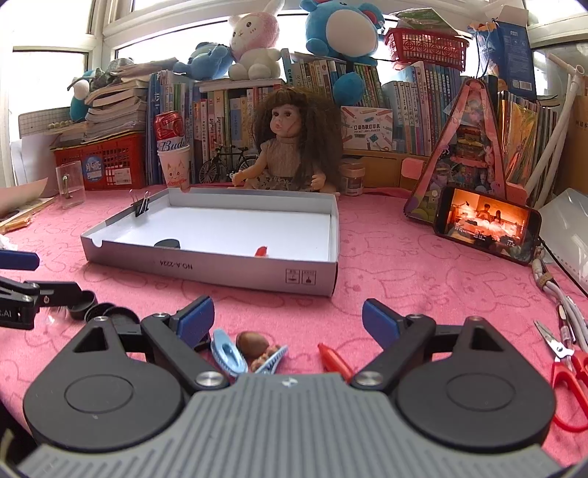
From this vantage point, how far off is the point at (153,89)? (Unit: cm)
56 centimeters
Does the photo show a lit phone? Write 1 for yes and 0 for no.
1
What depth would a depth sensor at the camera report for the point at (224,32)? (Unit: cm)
68 centimeters
